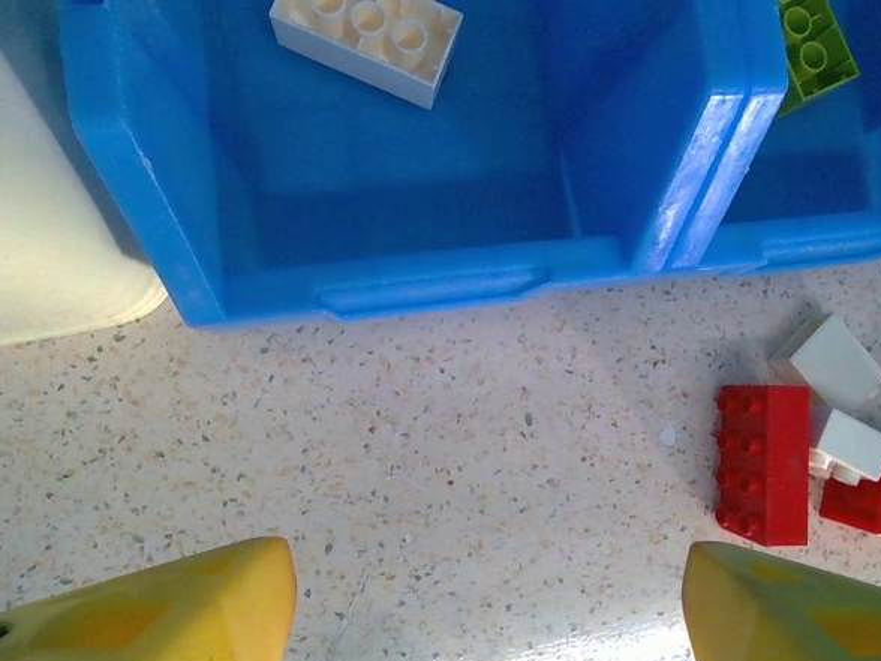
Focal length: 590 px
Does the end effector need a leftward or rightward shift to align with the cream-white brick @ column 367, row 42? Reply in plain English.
Left for the cream-white brick @ column 367, row 42.
